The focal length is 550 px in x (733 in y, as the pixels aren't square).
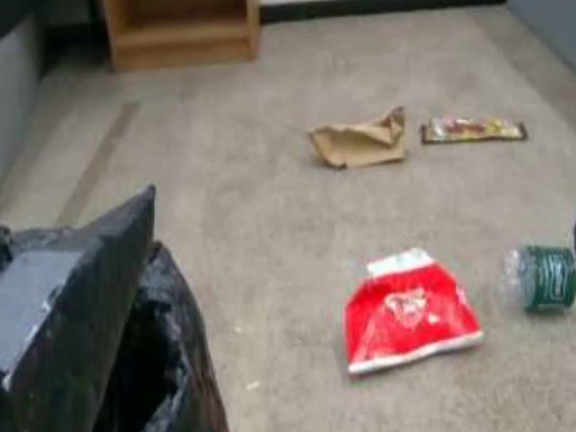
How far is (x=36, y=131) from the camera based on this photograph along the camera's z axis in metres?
1.312

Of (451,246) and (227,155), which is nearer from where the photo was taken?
(451,246)

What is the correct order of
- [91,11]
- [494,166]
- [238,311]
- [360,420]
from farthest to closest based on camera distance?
[91,11] > [494,166] > [238,311] > [360,420]

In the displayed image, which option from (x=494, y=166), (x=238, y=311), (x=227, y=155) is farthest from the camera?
(x=227, y=155)

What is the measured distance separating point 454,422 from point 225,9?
4.474 feet

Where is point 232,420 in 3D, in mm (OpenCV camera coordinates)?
(-61, 172, 618)

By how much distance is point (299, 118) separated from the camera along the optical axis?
124.4cm

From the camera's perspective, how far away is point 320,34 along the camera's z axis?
5.616ft

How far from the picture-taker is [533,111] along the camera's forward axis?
1170mm

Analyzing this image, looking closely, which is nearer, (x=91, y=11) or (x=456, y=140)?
(x=456, y=140)

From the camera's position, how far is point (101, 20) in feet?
6.066

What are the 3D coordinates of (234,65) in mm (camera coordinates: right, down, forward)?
(-149, -316, 1555)

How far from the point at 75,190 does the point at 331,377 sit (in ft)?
2.119

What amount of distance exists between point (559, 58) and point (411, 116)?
1.632 feet

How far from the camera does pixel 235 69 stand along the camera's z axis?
1.537 meters

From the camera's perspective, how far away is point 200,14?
170.9 cm

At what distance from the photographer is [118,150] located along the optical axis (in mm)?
1188

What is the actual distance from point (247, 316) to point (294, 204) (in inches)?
10.01

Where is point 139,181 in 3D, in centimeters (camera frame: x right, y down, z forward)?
(-28.4, -5.0, 107.8)

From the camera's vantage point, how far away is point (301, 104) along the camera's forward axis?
1301 millimetres

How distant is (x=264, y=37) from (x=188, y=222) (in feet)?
2.966

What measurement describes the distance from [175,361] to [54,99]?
1.362 m

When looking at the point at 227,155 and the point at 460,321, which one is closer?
the point at 460,321
